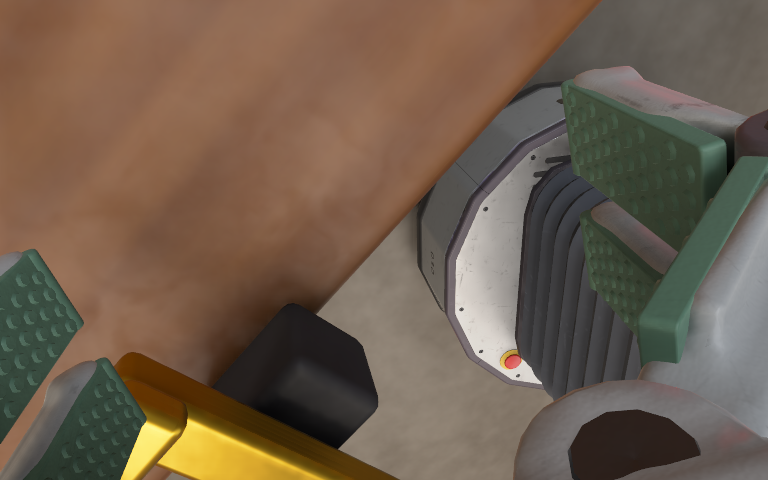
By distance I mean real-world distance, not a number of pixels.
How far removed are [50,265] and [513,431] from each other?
1.494 metres

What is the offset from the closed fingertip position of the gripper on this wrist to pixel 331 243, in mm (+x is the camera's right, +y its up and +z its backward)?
(-18, 4, -190)

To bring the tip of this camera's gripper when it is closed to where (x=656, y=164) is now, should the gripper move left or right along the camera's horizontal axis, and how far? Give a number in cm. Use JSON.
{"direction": "right", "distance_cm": 5.3}

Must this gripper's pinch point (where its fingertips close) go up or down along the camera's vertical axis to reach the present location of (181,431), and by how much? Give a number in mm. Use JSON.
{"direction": "down", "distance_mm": 67}

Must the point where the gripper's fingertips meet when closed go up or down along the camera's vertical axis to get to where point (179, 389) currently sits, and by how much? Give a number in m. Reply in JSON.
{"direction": "down", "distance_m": 0.057}

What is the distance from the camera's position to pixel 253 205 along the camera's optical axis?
0.298 m

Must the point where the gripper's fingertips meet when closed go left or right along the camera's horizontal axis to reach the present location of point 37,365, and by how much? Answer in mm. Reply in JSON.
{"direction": "left", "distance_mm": 55}

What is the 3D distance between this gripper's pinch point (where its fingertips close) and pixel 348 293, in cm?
114.4

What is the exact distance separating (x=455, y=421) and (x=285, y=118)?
54.01 inches

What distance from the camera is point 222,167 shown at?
28.6 centimetres

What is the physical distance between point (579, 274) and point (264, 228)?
63.1 cm

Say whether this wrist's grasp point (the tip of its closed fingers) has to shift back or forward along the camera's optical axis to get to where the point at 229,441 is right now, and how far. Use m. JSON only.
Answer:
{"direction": "forward", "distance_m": 0.119}

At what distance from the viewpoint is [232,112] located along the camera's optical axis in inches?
10.83

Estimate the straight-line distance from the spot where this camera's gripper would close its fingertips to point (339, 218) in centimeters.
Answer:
18.5

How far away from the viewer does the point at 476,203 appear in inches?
36.81

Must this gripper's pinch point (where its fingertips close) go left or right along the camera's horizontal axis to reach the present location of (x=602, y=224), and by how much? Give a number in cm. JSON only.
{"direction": "right", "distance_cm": 5.8}

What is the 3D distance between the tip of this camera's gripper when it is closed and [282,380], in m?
0.169

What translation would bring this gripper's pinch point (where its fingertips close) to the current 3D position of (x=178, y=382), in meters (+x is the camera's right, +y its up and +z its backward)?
(-0.076, -0.055, -0.116)

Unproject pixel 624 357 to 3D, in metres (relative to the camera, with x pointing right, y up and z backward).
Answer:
(0.313, -0.153, -0.745)

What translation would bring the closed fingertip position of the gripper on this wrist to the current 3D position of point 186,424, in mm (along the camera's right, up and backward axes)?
(-65, -66, -95)
